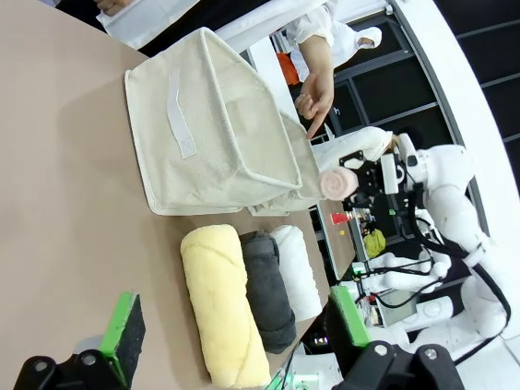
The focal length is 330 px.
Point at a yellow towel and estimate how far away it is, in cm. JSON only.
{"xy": [235, 359], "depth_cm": 38.2}
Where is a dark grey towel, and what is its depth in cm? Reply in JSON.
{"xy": [265, 289], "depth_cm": 52.7}
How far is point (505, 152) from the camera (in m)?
3.17
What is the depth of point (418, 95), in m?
3.65
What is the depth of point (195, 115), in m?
0.39
